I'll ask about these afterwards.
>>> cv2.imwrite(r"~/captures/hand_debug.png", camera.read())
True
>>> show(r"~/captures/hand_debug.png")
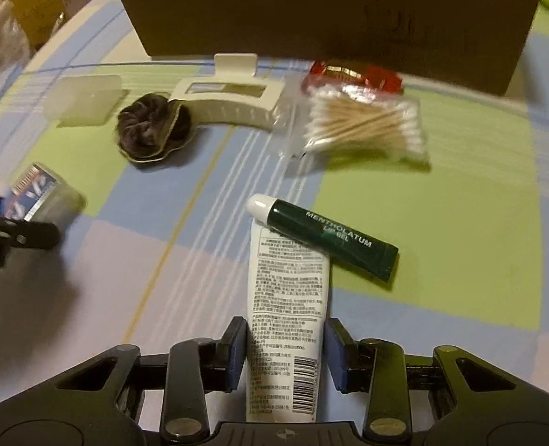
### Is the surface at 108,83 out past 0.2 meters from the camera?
yes

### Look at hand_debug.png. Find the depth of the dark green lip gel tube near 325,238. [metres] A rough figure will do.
0.16 meters

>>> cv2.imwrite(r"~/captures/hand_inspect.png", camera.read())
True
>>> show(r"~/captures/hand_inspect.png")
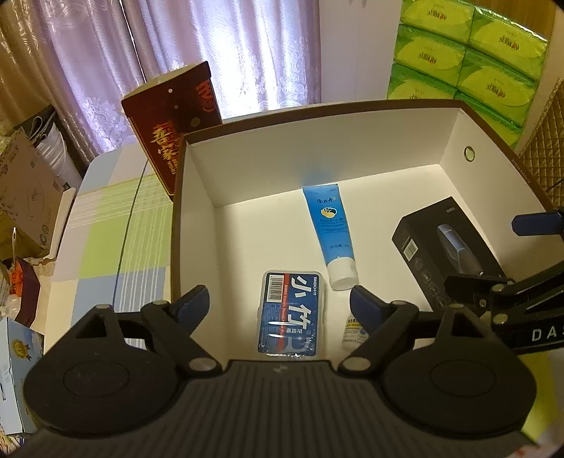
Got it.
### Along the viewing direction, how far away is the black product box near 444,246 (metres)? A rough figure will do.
0.22 meters

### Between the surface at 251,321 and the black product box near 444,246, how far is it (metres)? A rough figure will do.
0.21 meters

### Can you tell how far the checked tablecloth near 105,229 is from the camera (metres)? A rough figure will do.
0.33 meters

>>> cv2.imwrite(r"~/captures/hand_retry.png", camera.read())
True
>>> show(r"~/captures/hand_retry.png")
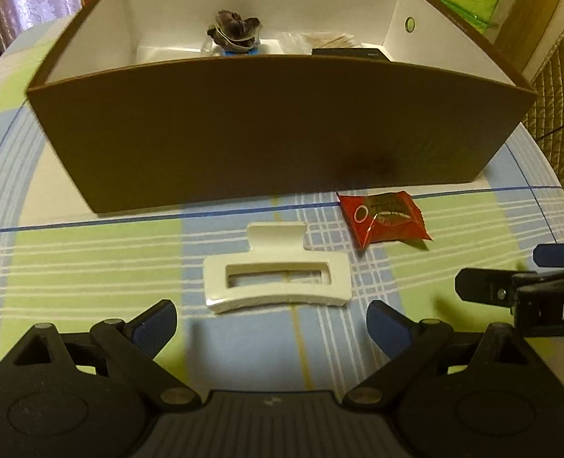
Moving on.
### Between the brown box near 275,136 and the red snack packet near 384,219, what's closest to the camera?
the brown box

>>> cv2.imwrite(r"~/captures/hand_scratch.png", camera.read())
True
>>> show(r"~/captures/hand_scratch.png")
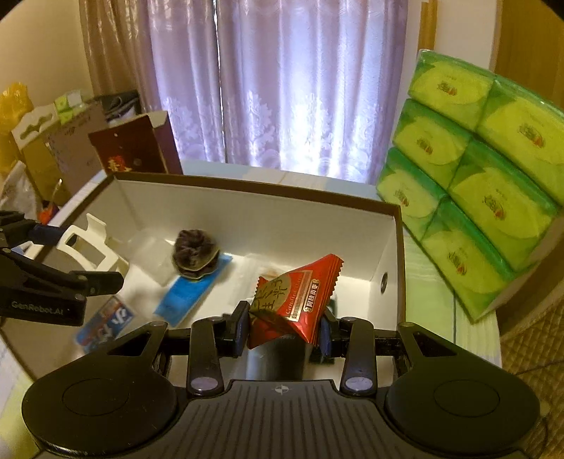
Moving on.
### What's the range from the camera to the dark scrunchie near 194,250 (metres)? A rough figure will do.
0.28 meters

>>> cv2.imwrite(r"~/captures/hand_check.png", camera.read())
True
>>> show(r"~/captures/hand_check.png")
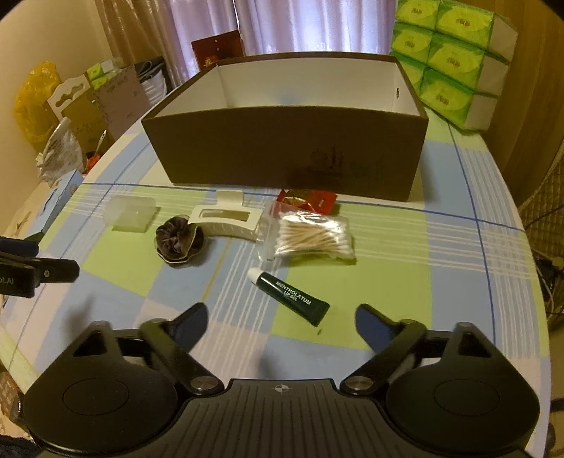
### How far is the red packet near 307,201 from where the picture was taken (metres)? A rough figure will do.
0.27 meters

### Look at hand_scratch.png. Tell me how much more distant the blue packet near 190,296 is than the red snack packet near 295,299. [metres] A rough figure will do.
0.15 meters

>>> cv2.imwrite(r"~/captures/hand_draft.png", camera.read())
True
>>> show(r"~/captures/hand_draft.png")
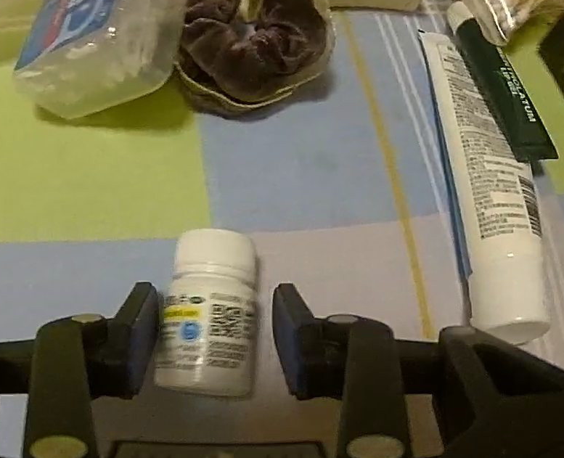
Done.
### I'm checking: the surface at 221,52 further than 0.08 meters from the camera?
yes

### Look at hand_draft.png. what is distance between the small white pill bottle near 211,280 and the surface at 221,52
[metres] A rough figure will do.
0.08 meters

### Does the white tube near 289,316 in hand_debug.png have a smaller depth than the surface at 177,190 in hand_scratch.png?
yes

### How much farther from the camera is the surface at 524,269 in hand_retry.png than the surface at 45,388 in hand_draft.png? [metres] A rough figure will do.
0.16 meters

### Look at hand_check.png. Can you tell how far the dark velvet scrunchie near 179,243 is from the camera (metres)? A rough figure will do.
0.25 meters

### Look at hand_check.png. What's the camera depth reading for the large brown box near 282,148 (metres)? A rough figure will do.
0.27 meters

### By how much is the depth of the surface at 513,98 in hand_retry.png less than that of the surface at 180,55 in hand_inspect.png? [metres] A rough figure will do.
0.81 meters

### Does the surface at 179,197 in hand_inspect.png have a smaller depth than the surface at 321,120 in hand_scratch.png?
yes

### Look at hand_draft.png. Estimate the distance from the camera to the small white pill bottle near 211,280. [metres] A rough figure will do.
0.15 meters

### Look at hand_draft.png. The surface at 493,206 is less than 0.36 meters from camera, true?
yes

